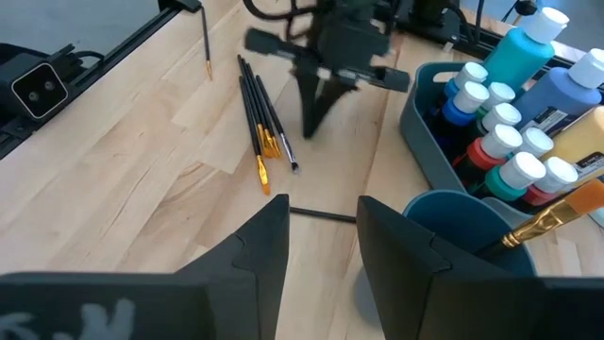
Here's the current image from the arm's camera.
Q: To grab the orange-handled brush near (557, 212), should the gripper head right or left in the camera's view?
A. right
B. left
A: A
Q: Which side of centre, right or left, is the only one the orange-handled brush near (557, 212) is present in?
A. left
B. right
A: B
